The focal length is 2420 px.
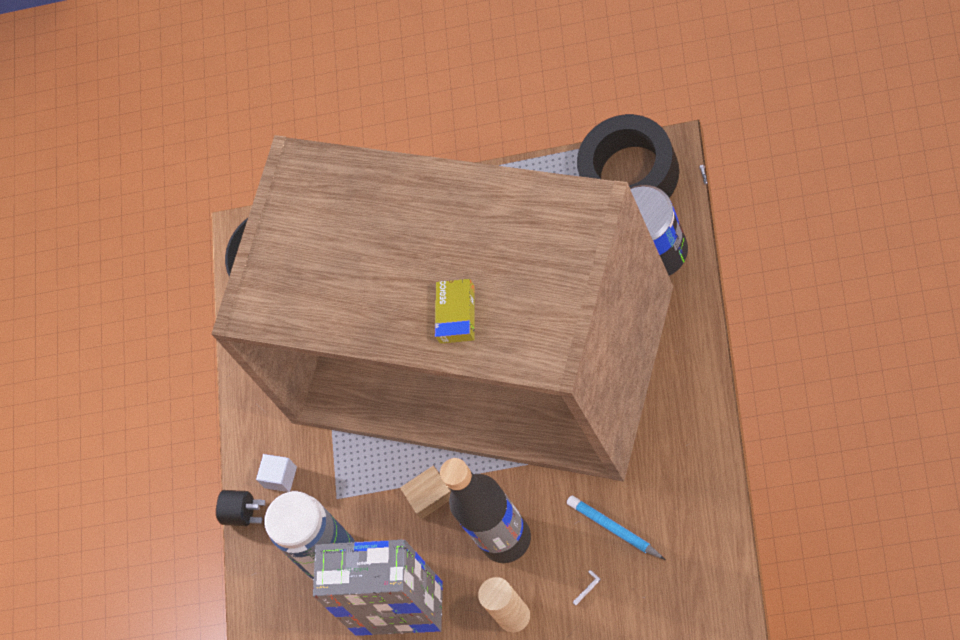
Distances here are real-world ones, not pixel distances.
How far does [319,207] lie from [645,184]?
0.412 meters

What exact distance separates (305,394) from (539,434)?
294 millimetres

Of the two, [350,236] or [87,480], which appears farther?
[87,480]

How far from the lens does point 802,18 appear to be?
3.819 metres

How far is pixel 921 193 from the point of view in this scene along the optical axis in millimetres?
3652

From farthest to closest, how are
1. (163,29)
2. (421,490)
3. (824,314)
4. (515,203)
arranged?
(163,29) → (824,314) → (421,490) → (515,203)

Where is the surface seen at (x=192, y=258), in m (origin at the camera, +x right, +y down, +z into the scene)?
(-0.467, -0.100, 3.927)

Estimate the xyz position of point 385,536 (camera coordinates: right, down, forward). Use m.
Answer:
(-0.110, 0.251, 2.807)

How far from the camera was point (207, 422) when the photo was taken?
3.803 metres

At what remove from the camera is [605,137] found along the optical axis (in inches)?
113.63

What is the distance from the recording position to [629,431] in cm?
274.9

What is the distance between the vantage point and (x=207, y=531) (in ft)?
12.236

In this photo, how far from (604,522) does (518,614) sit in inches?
5.79

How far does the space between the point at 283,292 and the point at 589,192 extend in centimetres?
35.2

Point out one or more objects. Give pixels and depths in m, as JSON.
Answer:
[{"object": "cylinder", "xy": [504, 604], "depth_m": 2.642}, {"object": "jar", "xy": [302, 528], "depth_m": 2.676}]

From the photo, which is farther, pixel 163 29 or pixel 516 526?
pixel 163 29

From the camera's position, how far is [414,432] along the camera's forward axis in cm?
283.3

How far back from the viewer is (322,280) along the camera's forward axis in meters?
2.636
